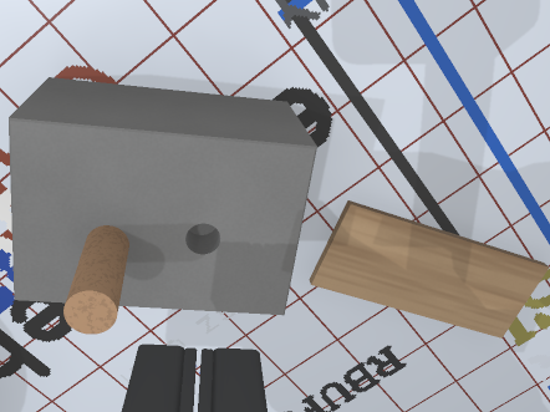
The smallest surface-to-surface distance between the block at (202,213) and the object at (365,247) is 0.022 metres.
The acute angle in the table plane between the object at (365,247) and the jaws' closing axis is 16 degrees.
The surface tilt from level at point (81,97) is 90 degrees.
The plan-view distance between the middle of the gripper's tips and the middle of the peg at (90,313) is 0.022 metres.
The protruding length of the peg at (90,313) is 0.029 metres.
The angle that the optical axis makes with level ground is 63 degrees.
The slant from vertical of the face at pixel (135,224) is 90 degrees.
